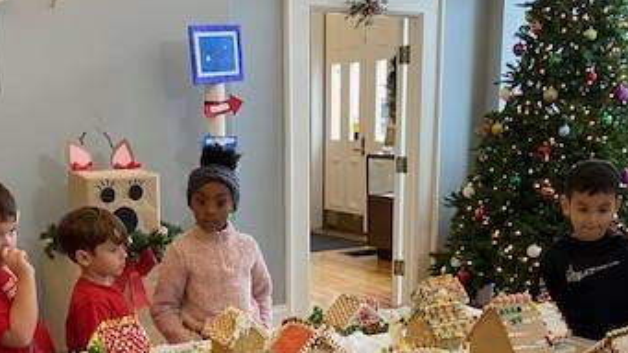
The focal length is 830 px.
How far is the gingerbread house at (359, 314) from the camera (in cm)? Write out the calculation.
Edges: (324, 322), (387, 321)
Actual size ≈ 17.6 cm
Apparent size = √((387 - 324)² + (322 - 321)²) = 63 px
Depth = focal length × actual size / apparent size = 830 × 17.6 / 63 = 231.9 cm
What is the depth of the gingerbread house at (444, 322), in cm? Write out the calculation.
Edges: (404, 325), (472, 325)
Actual size ≈ 17.4 cm
Apparent size = 472 - 404 = 68 px
Depth = focal length × actual size / apparent size = 830 × 17.4 / 68 = 212.4 cm
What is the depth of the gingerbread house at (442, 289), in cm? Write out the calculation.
Edges: (409, 302), (468, 297)
Actual size ≈ 15.7 cm
Apparent size = √((468 - 409)² + (302 - 297)²) = 59 px
Depth = focal length × actual size / apparent size = 830 × 15.7 / 59 = 220.9 cm
